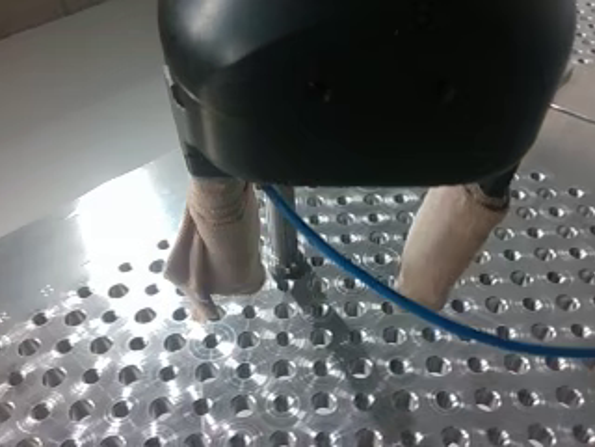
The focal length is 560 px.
Operator: Which is nearest the camera out of the thin upright post @ <281, 244> and pixel <313, 390>?
Robot: Pixel <313, 390>.
Operator: Say which is more distant from the camera: pixel <437, 419> or pixel <227, 341>.
Robot: Pixel <227, 341>.
Operator: Check whether the distance from the camera to pixel <190, 369> is below 440 mm.
Robot: Yes.
Operator: Does pixel <374, 250> appear closer to the camera than pixel <551, 336> in this picture?
Robot: No.
Operator: How far into the scene is pixel <227, 330>, counting from the camera?
Robot: Approx. 223 mm.
